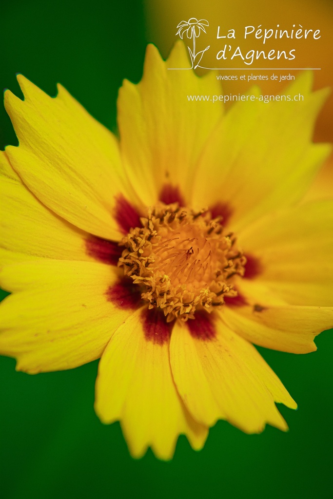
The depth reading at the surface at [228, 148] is 89 mm.
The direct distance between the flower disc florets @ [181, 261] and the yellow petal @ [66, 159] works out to 18 mm.
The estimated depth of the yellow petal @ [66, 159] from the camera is 80 mm.
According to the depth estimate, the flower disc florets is 83 mm from the camera.
